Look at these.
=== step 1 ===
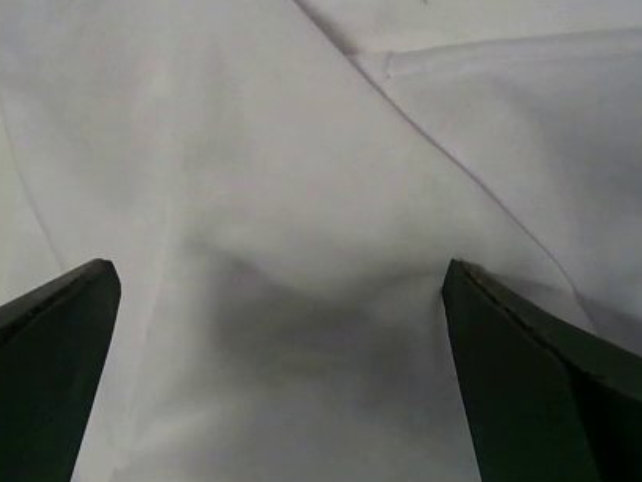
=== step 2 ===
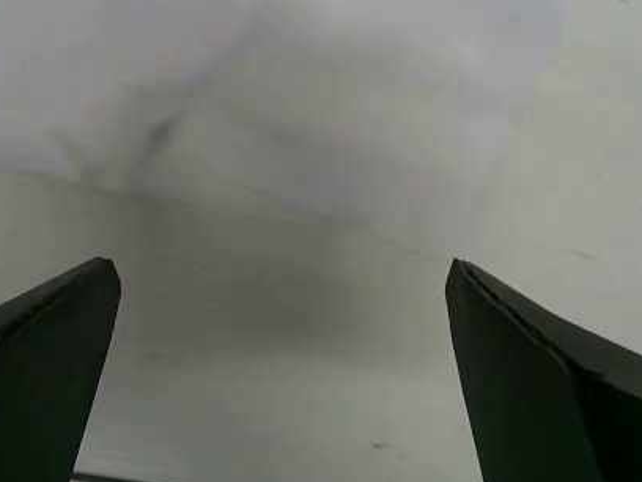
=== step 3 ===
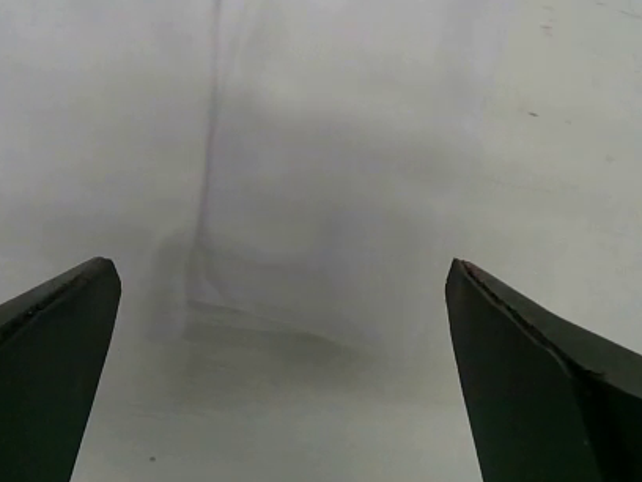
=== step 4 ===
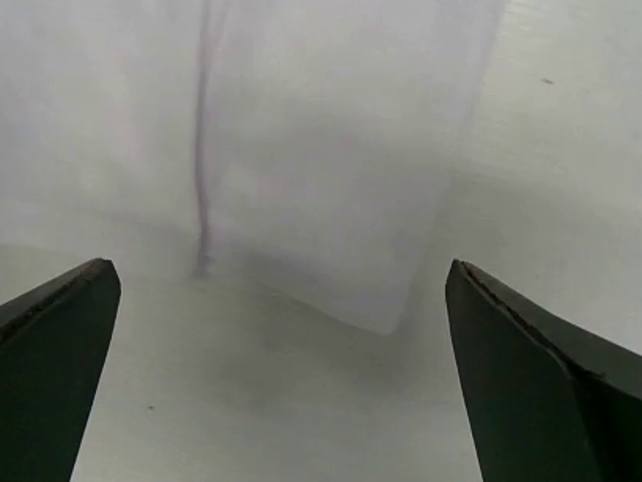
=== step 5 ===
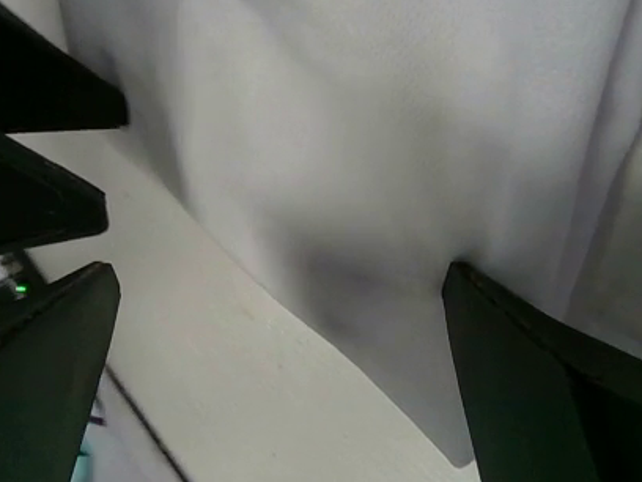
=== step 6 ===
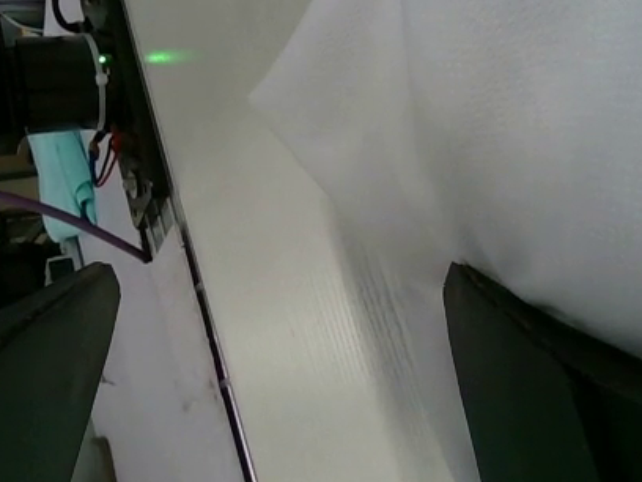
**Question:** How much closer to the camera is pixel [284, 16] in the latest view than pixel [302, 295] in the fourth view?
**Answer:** 4.0 cm

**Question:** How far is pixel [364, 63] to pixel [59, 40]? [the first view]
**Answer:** Around 12.7 cm

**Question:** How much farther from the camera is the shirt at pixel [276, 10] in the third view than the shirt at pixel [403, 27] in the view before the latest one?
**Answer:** 7.2 cm

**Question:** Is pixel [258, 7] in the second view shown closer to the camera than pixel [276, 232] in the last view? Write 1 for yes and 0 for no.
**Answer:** 1

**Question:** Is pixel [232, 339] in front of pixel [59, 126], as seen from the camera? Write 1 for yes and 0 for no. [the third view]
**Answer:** 0

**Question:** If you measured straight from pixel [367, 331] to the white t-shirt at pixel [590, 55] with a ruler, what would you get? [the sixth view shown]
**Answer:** Around 11.2 cm

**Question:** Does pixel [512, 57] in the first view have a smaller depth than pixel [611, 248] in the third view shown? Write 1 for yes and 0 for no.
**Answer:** 1

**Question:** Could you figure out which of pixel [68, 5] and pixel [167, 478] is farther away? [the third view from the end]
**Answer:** Pixel [167, 478]

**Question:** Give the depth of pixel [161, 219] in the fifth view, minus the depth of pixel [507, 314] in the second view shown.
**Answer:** 17.8 cm

